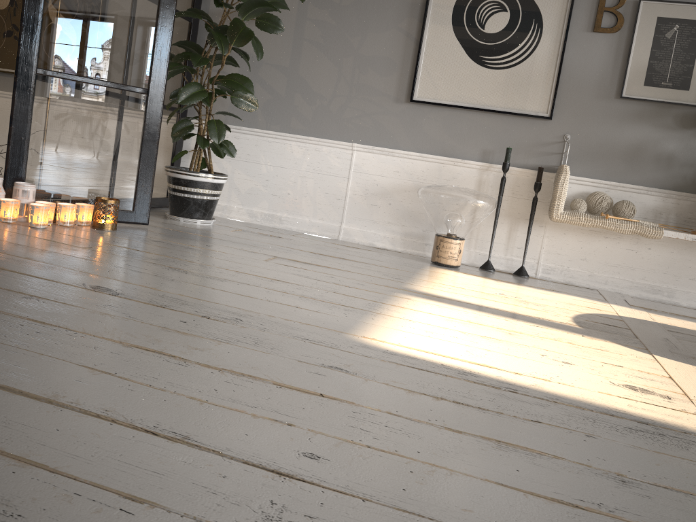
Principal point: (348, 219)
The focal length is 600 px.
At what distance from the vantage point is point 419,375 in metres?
1.43

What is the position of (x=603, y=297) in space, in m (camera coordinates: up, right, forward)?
(-0.39, 1.30, 3.06)

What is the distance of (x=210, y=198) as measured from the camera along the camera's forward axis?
134 inches

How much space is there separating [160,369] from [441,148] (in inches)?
103

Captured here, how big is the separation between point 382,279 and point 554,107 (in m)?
1.52

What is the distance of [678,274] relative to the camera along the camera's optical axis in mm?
3240

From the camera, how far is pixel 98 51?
2779mm

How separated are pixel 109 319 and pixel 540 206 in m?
2.58

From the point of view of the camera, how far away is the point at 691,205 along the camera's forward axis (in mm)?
3208

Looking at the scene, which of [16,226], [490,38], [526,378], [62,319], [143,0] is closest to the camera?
[62,319]

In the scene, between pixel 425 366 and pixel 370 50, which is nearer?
pixel 425 366

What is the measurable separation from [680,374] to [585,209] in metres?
1.54

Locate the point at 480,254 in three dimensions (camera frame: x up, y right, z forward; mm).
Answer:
(-201, 773, 3498)

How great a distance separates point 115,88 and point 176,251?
0.91m

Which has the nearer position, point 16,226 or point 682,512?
point 682,512

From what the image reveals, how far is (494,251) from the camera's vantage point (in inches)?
137

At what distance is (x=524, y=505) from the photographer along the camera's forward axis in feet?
3.00

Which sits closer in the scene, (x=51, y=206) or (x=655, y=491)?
(x=655, y=491)

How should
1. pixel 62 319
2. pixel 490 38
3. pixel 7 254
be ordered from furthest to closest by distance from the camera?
pixel 490 38 → pixel 7 254 → pixel 62 319

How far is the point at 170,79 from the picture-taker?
147 inches

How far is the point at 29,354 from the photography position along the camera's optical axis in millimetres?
1176

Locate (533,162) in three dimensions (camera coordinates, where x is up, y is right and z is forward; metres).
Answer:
(0.32, 1.05, 3.41)

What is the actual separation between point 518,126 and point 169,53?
1.93m
